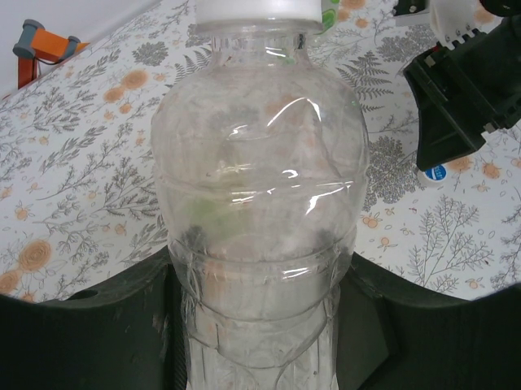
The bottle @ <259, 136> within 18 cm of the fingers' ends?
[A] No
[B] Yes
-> B
